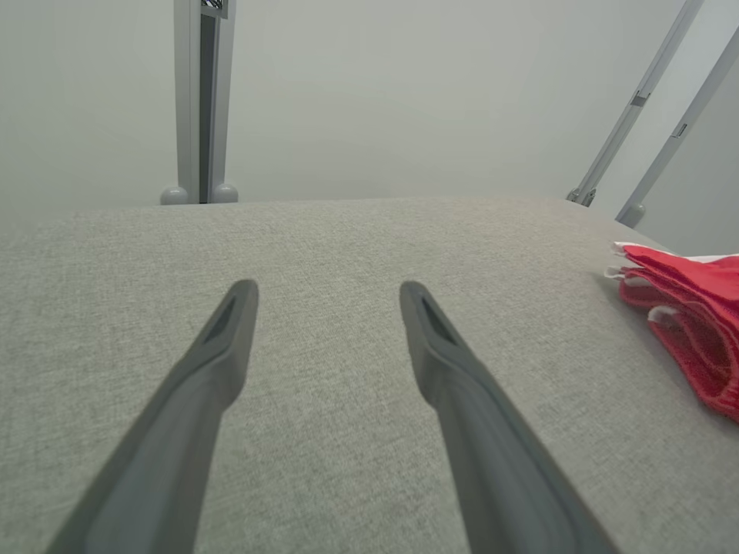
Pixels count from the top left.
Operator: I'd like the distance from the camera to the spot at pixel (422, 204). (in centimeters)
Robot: approximately 40.0cm
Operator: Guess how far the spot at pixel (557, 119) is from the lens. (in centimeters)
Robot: approximately 88.9cm
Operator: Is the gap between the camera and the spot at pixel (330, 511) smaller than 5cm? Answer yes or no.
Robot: no
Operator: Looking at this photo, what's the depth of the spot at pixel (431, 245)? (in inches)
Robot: approximately 11.9in
